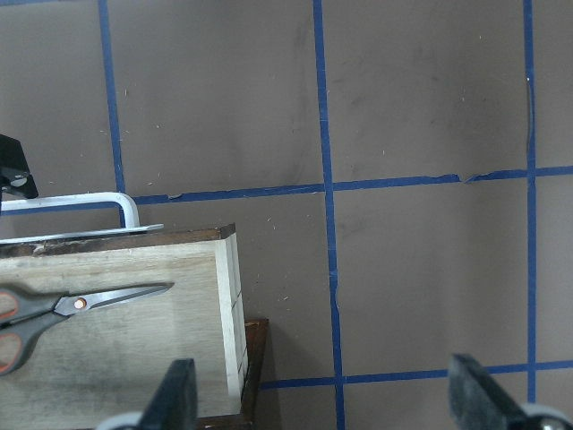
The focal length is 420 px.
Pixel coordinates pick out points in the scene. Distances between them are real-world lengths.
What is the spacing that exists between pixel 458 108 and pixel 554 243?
197mm

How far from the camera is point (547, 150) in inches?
18.95

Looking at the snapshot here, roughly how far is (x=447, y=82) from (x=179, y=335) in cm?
39.4

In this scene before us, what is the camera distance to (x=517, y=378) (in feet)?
1.672

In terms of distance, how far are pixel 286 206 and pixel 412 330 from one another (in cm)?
21.3

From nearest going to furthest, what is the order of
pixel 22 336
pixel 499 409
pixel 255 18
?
pixel 499 409 → pixel 22 336 → pixel 255 18

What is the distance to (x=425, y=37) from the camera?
0.469 metres

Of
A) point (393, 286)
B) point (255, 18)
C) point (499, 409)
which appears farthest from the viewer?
point (393, 286)

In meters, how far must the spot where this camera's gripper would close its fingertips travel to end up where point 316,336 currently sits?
0.356

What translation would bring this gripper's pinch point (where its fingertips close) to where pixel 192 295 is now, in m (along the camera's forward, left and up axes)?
(0.213, 0.097, -0.013)

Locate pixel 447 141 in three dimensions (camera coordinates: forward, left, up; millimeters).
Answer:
(481, -184, 86)

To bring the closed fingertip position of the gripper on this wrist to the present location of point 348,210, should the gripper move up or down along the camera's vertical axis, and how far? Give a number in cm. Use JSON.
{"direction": "up", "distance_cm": 6.6}

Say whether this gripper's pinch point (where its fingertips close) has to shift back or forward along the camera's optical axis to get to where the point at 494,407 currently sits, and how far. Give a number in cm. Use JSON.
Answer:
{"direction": "back", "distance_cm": 4.8}

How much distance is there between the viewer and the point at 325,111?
18.81 inches

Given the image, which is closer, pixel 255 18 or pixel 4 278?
pixel 4 278

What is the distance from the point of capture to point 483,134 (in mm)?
480

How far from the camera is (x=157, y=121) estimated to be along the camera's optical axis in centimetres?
47.9

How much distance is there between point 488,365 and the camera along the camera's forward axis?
50.8 cm

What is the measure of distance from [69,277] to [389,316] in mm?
351

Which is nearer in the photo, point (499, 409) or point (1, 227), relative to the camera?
point (499, 409)

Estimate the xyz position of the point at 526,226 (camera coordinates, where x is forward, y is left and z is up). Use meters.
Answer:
(0.491, -0.283, -0.011)

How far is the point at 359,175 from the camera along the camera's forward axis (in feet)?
1.591

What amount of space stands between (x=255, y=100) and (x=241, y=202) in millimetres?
117

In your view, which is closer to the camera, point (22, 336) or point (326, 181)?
point (22, 336)

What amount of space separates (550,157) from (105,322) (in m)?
0.510

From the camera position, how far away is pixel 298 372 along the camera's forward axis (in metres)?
0.509

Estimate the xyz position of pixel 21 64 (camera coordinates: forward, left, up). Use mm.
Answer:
(472, 304, 173)
